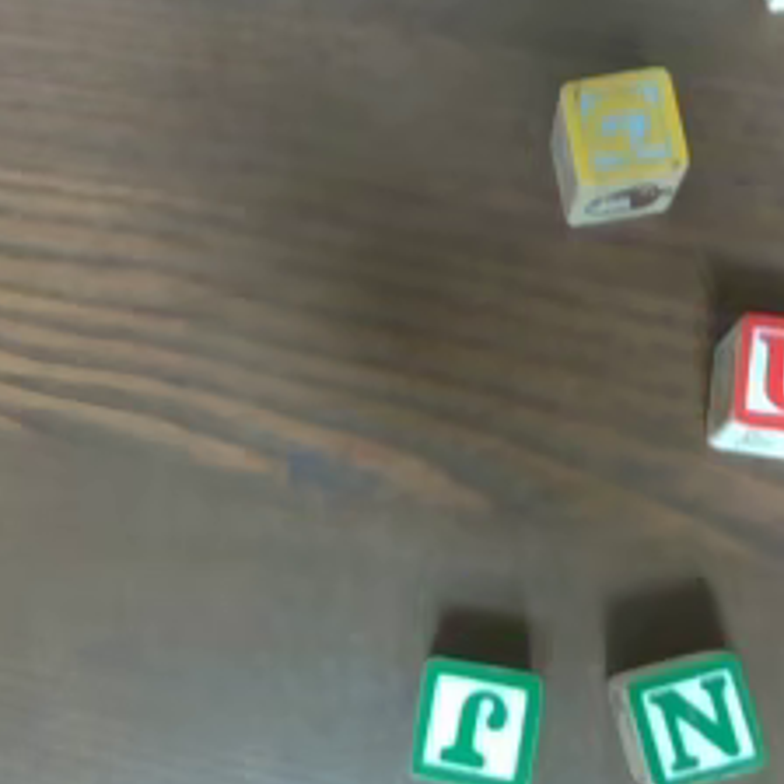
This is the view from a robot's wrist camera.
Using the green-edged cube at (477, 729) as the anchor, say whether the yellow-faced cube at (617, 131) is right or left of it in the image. right
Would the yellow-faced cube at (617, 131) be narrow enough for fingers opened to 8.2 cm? yes
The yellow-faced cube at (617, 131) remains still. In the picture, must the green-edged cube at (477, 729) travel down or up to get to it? up
